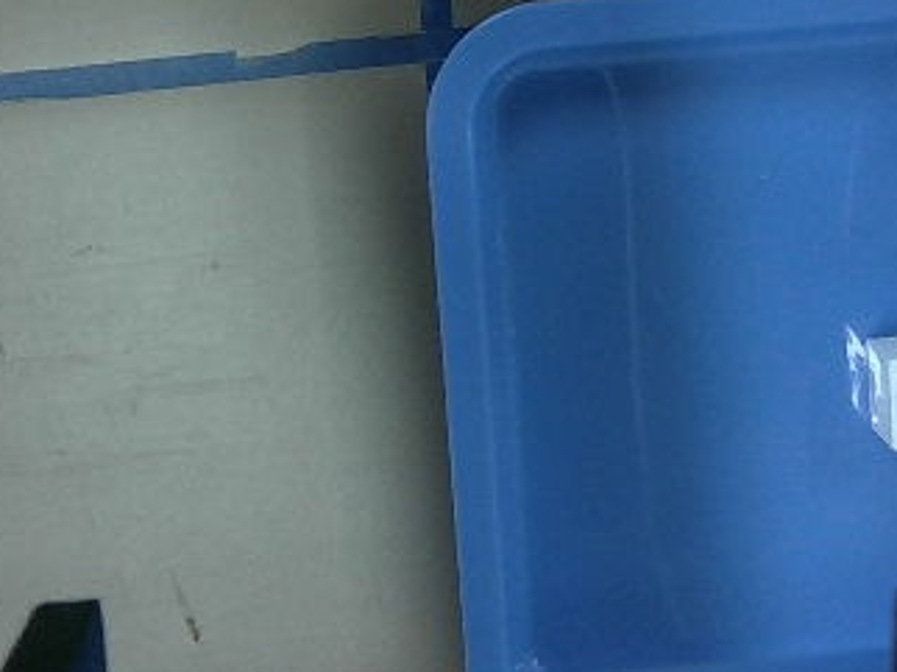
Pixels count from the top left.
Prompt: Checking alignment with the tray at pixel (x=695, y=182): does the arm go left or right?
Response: right

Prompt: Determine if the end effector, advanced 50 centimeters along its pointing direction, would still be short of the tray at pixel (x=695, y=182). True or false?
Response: false

